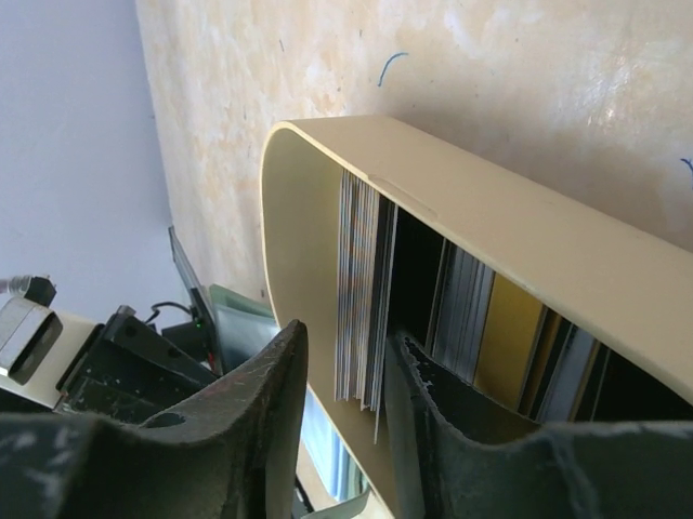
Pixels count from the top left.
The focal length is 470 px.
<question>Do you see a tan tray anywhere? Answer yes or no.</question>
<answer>yes</answer>
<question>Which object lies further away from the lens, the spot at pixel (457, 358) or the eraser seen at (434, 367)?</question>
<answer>no eraser visible</answer>
